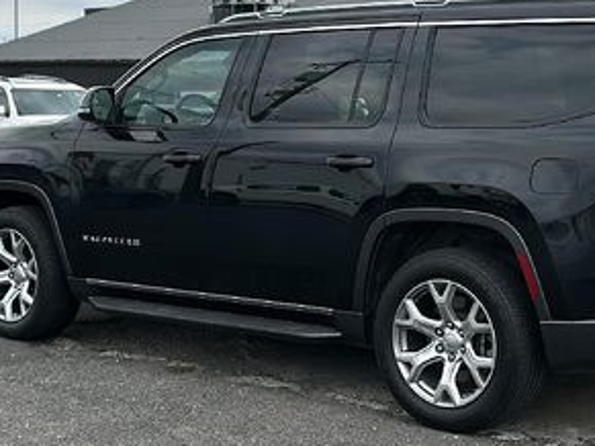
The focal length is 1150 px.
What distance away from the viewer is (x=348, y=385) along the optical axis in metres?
5.87

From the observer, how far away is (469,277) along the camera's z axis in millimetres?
4902

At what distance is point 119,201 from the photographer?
20.5 ft

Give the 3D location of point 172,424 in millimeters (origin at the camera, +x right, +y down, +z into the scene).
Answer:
(-550, 894, 5242)

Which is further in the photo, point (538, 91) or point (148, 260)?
point (148, 260)

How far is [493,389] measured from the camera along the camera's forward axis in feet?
15.9

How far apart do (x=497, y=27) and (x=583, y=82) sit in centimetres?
53

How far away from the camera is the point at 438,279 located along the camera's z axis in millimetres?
5019

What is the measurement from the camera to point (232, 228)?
18.9 ft

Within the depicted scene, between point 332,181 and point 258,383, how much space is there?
121cm

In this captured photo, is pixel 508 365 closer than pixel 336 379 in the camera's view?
Yes

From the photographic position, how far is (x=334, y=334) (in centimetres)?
546

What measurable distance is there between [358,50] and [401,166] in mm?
731

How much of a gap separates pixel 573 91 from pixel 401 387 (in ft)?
5.00

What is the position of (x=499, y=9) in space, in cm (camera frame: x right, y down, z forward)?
(91, -96, 509)

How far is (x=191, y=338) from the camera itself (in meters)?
6.98

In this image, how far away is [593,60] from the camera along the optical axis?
187 inches

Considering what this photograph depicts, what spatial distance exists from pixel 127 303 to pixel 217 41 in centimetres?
150

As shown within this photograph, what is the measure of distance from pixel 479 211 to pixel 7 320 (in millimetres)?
3307

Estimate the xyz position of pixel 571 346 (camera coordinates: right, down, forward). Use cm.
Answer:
(113, 51, 468)

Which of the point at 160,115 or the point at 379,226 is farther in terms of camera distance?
the point at 160,115
